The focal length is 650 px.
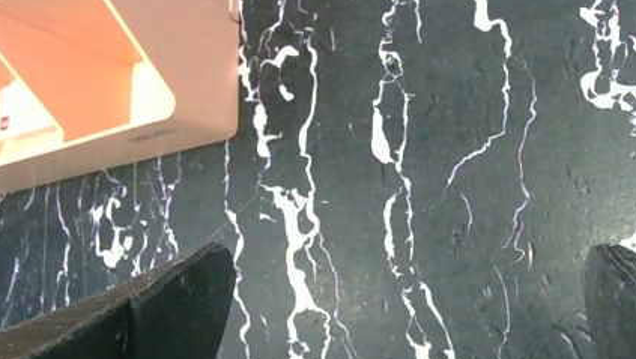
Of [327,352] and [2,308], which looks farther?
[2,308]

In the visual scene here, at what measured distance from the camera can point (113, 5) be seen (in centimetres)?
30.0

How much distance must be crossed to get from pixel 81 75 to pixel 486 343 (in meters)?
0.262

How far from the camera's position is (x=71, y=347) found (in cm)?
9.2

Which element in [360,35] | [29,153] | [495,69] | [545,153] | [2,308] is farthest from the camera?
[2,308]

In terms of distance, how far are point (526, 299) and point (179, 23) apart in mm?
209

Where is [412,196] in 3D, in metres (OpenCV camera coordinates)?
(0.042, 0.007, 0.283)

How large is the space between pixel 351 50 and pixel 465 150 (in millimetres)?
83

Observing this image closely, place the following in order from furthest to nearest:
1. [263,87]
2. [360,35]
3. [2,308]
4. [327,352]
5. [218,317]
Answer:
[2,308], [263,87], [360,35], [327,352], [218,317]

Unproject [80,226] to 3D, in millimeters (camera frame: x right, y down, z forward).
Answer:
(-137, 28, 417)

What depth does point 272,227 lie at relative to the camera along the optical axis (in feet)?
1.075

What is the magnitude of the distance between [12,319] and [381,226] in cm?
27.0

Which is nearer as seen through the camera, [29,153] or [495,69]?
[495,69]

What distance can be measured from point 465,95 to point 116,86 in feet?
0.712

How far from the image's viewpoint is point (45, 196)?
0.445m

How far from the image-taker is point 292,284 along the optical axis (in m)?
0.314

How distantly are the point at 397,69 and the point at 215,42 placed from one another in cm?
10.4

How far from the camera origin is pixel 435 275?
269 mm

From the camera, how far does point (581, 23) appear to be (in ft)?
0.815

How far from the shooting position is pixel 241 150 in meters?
0.349

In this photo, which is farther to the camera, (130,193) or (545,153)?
(130,193)

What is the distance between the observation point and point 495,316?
0.250m

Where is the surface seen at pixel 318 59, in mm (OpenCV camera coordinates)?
(1, -60, 329)
